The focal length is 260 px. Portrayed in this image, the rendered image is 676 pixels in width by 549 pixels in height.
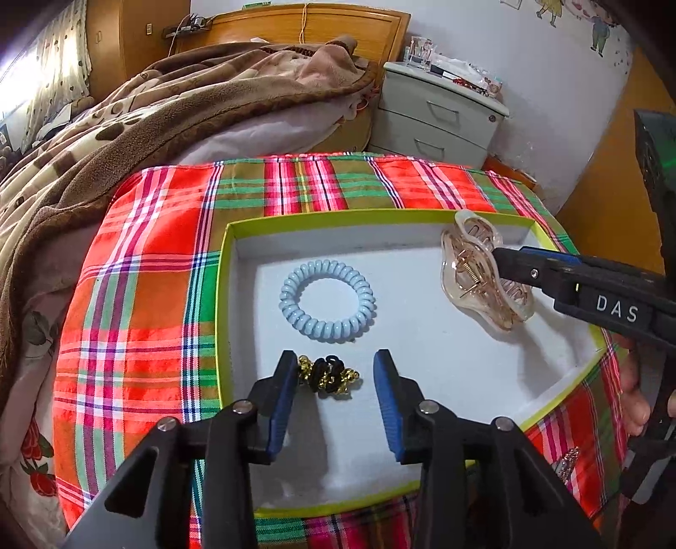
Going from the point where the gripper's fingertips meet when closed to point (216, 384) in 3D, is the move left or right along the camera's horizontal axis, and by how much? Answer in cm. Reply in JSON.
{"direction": "left", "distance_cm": 6.2}

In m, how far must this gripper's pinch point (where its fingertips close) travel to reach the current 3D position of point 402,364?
0.040

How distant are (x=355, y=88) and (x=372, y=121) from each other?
0.246 metres

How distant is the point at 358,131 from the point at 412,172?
0.583 m

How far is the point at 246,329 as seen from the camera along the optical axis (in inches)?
5.45

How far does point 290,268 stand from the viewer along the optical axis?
0.541ft

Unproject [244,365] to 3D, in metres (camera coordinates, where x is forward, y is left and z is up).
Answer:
(0.125, 0.046, -0.039)

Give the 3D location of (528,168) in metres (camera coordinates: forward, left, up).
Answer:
(0.844, -0.887, 0.558)

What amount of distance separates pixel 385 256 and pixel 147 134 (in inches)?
15.08

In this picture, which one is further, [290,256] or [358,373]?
[290,256]

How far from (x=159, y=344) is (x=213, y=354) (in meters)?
0.037

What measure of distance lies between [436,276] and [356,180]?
0.118 meters

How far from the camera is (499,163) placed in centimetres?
81.8

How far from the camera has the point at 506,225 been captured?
0.655ft

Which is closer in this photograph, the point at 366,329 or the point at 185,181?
the point at 366,329

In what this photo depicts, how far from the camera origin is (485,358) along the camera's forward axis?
5.75 inches

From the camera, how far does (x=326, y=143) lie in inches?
22.85

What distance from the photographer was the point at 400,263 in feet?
0.588

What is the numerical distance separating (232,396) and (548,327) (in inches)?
9.45

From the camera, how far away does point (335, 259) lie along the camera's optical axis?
0.569 feet

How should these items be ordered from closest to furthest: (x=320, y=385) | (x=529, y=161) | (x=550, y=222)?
(x=320, y=385)
(x=550, y=222)
(x=529, y=161)

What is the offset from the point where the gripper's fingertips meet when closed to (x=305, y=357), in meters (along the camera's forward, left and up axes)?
(0.002, 0.015, 0.000)

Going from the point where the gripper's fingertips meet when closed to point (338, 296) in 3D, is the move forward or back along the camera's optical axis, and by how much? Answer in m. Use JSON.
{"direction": "forward", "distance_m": 0.028}

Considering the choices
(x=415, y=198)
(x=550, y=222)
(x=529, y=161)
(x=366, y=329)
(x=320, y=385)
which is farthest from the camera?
(x=529, y=161)

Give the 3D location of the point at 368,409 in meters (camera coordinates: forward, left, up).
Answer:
(0.123, -0.018, -0.061)

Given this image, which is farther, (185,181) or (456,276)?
(185,181)

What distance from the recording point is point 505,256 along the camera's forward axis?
0.431 ft
